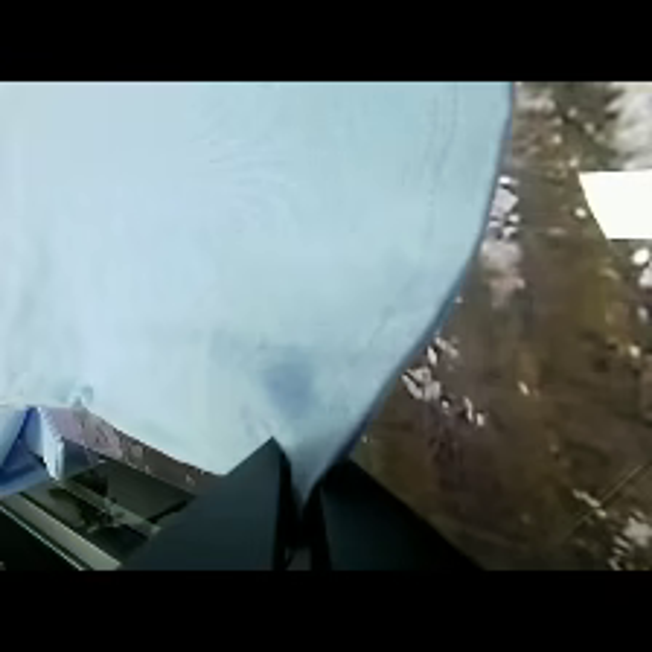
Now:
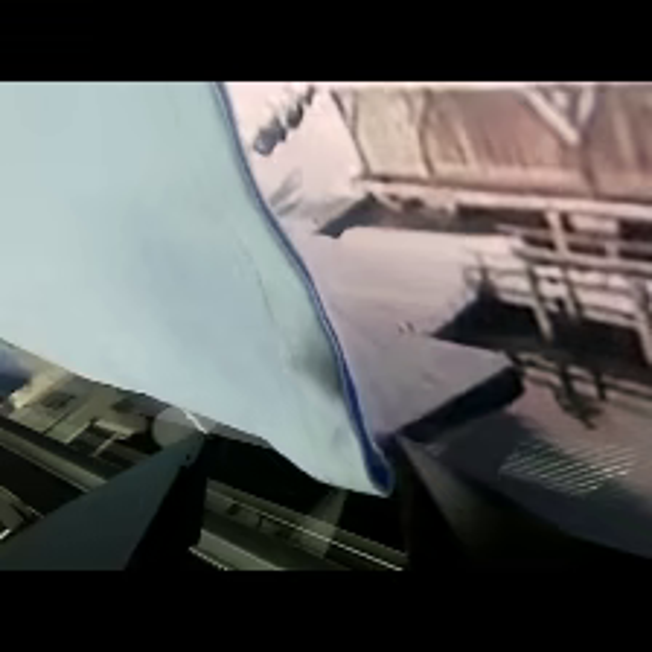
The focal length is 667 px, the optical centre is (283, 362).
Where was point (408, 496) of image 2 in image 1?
on the gripper
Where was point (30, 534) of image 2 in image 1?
on the gripper
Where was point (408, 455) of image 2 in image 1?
on the gripper
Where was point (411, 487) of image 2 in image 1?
on the gripper
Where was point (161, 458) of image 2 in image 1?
on the gripper
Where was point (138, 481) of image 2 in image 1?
on the gripper
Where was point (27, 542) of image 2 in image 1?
on the gripper
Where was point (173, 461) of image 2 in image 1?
on the gripper
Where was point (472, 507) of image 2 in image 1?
on the gripper
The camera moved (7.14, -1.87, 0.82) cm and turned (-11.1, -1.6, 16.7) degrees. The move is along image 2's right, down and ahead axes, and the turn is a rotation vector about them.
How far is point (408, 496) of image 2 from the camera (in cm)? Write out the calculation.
In image 1: it moves with the camera, so can't triangulate
Depth ≈ 14.7 cm
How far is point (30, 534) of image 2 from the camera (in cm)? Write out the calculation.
In image 1: it moves with the camera, so can't triangulate
Depth ≈ 11.0 cm
